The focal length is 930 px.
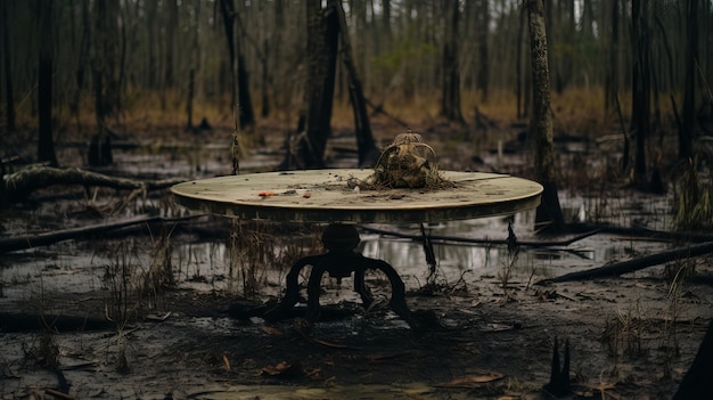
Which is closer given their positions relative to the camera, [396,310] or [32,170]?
[396,310]

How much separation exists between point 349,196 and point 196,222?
478 cm

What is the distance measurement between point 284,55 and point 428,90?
1208 cm

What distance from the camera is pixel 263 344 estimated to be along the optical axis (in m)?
5.71

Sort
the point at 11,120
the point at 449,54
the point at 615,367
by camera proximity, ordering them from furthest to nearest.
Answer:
the point at 449,54 > the point at 11,120 > the point at 615,367

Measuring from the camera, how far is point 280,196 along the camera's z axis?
568cm

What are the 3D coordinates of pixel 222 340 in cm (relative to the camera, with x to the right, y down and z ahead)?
(-84, 88, 582)

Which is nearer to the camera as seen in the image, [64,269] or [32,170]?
[64,269]

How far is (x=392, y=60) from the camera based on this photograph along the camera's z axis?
37.9m

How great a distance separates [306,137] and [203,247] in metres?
3.96

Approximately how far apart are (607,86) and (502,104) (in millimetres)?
13888

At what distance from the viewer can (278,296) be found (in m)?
6.92

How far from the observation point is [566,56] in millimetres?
36188

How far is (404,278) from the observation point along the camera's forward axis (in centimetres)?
789

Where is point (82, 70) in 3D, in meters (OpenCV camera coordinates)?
(-3.98, -1.89, 13.54)

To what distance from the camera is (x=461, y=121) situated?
2409cm

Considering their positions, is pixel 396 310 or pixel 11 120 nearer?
pixel 396 310

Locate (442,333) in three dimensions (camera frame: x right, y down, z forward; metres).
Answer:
(0.54, 0.84, 5.90)

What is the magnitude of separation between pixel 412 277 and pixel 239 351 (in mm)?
2715

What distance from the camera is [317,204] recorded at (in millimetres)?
5219

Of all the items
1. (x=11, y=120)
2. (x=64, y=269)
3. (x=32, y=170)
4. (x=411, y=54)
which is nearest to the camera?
(x=64, y=269)

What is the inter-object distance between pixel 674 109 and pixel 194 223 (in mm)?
5954

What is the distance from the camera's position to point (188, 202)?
5.65 meters
